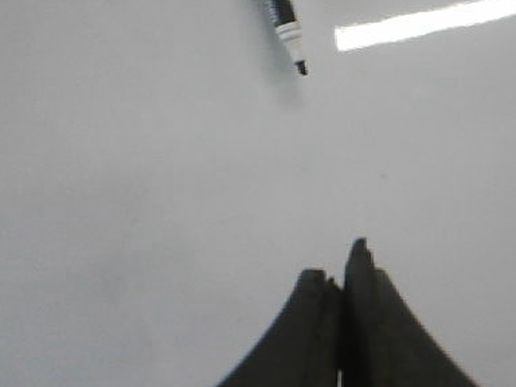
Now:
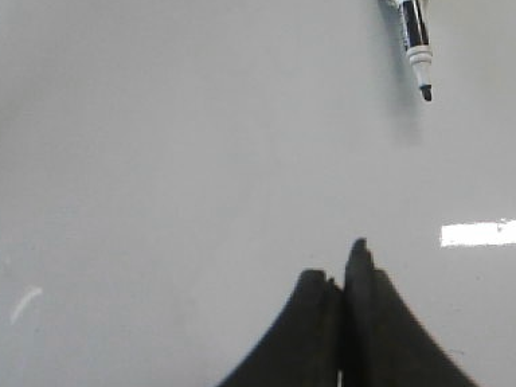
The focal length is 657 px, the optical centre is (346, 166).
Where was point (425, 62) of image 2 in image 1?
[296, 38]
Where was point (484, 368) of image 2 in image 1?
hidden
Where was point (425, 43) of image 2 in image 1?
[293, 19]
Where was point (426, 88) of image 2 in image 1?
[300, 63]
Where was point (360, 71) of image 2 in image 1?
[232, 43]
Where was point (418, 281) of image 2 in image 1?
[316, 232]
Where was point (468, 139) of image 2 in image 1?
[344, 97]
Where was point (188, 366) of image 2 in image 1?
[125, 336]
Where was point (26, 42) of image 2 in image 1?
out of view
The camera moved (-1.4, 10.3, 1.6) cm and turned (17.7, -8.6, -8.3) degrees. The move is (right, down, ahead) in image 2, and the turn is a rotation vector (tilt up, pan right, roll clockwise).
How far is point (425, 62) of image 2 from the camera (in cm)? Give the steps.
In image 1: (296, 38)
Lens distortion: small
Without the rotation = (296, 38) rotated by (-17.7, 8.6, 8.3) degrees = (399, 244)
Parallax in y = 244 - 62 = 182 px
Pixels from centre = 244 - 166 = 78 px
Depth = (focal length * move down - pixels from centre * move ahead) / parallax = (657 * 10.3 - 78 * 1.6) / 182 = (6767.1 - 124.8) / 182 = 6642.3 / 182 = 36.5 cm
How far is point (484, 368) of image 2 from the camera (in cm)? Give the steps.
In image 1: hidden, so can't triangulate
Depth by eye: about 35.3 cm
